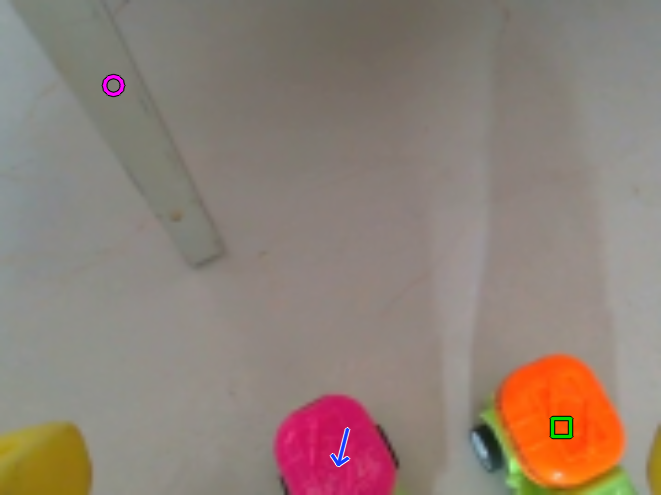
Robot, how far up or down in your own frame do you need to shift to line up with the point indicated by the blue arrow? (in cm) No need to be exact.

3 centimeters down

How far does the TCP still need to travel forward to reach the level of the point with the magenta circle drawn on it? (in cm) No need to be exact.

About 4 centimeters

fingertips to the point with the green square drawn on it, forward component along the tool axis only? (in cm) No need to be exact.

About 3 centimeters

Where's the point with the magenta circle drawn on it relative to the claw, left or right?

Left

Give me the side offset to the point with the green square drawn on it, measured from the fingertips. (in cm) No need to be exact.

5 centimeters to the right

